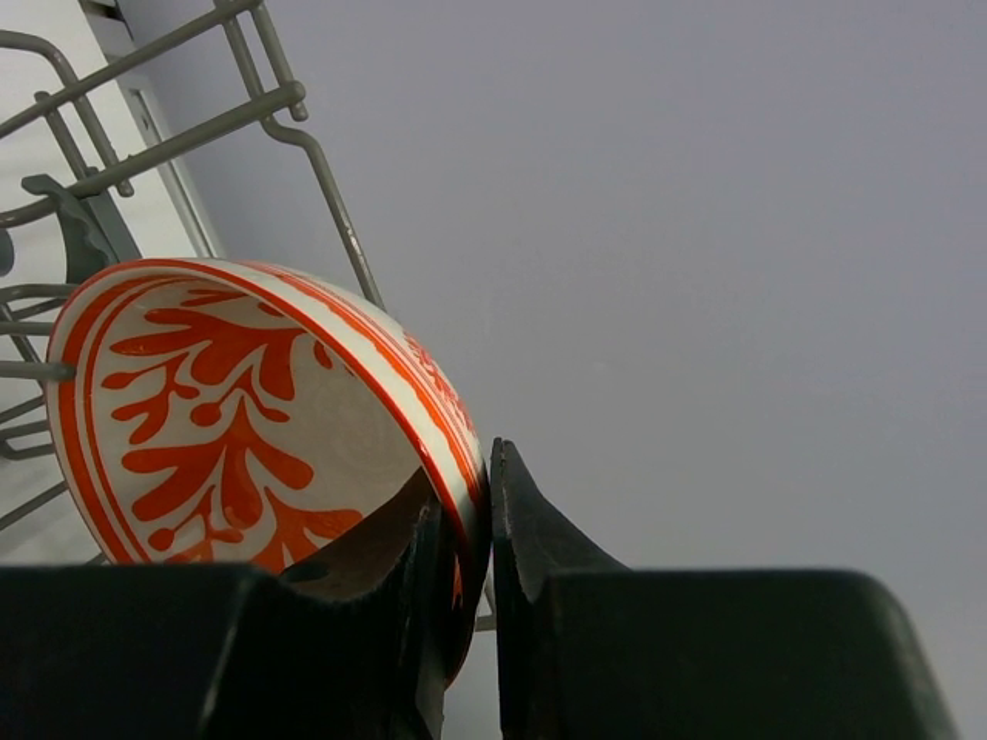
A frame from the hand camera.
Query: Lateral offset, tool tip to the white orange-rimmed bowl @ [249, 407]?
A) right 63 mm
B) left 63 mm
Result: B)
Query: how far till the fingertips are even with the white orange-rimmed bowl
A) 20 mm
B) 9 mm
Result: A)
